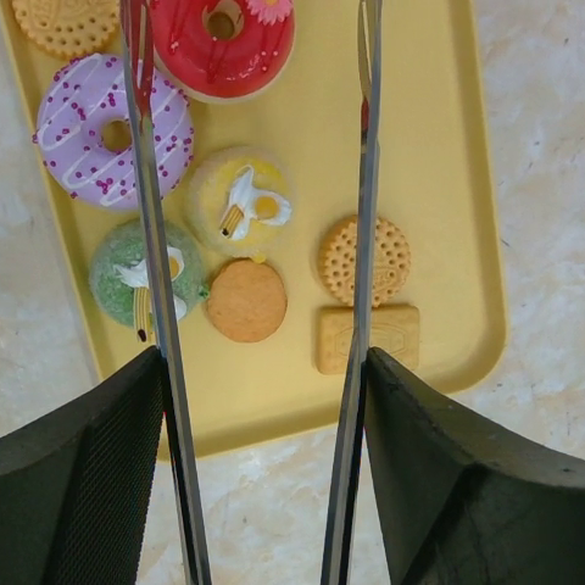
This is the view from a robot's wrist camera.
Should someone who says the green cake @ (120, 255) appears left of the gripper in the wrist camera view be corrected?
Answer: No
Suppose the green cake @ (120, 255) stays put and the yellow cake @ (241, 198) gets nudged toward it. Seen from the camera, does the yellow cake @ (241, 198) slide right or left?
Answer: Left
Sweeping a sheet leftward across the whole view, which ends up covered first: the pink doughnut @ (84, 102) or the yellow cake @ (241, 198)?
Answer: The yellow cake
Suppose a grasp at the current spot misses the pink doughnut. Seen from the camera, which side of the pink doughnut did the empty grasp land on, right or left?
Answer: Right
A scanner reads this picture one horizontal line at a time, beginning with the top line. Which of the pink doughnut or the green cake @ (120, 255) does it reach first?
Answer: The pink doughnut
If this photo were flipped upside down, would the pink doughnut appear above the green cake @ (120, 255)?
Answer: No
